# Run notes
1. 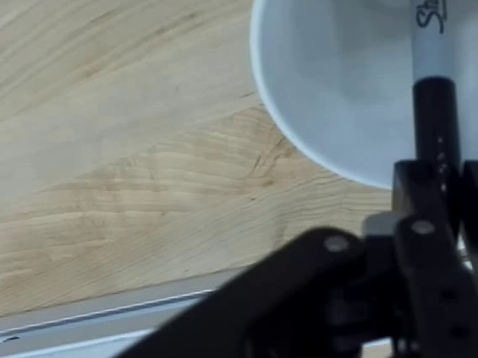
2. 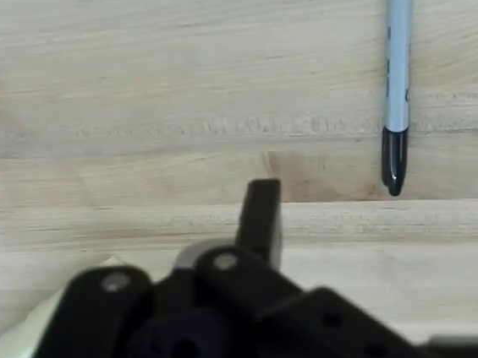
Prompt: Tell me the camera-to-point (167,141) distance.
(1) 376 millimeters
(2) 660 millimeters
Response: (1) 376 millimeters

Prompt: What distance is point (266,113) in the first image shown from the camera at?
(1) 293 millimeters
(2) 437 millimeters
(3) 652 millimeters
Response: (1) 293 millimeters

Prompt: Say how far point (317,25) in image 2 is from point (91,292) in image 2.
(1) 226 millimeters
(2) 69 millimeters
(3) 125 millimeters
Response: (1) 226 millimeters

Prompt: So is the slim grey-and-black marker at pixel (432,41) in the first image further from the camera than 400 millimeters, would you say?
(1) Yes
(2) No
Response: (2) No

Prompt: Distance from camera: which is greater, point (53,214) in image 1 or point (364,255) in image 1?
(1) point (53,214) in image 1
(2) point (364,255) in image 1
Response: (1) point (53,214) in image 1

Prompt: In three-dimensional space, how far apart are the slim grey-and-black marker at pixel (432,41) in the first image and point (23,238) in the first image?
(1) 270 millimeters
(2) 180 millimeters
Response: (1) 270 millimeters

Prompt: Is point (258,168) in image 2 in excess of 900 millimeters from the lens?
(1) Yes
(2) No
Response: (2) No

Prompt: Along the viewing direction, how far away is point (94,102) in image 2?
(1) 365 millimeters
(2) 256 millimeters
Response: (1) 365 millimeters

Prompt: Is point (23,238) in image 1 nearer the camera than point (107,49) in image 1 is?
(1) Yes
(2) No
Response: (2) No

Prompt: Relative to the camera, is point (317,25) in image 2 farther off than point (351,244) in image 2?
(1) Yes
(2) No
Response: (2) No

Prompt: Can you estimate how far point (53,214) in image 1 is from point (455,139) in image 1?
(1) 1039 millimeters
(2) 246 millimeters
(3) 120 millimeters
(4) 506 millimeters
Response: (2) 246 millimeters

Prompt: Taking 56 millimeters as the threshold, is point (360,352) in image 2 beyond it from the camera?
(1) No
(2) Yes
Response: (2) Yes

